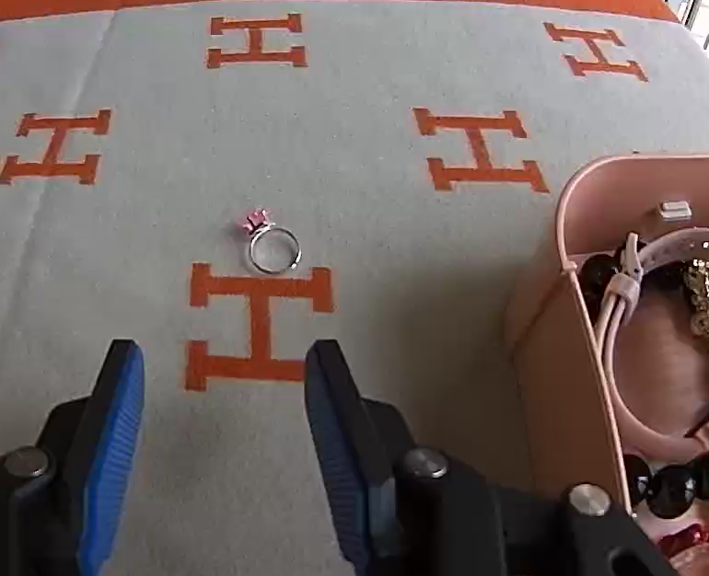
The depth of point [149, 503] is 0.140 m.
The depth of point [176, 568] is 0.132 m.
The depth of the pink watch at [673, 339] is 0.171 m.
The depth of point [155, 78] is 0.228 m.
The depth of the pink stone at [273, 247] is 0.185 m.
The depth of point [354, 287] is 0.179 m.
